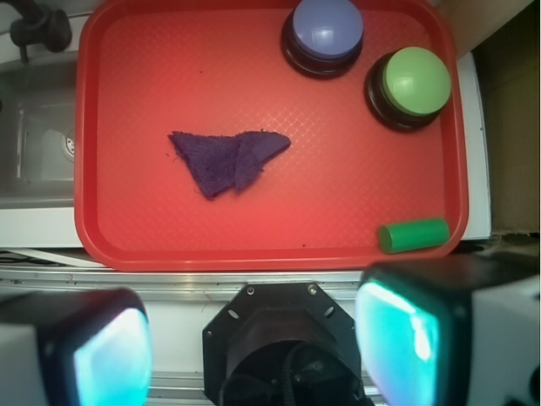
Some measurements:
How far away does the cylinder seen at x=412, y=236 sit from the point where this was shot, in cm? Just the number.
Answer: 26.8
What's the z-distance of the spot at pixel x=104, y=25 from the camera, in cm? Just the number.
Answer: 29.3
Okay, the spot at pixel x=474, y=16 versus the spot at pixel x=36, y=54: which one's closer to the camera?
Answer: spot at pixel x=474, y=16
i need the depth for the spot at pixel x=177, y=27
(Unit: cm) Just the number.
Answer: 29.7
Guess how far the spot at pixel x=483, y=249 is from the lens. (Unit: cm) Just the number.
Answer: 29.7
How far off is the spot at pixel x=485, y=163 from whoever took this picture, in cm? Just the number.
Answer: 30.1
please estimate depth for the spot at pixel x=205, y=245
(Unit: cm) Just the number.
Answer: 28.8
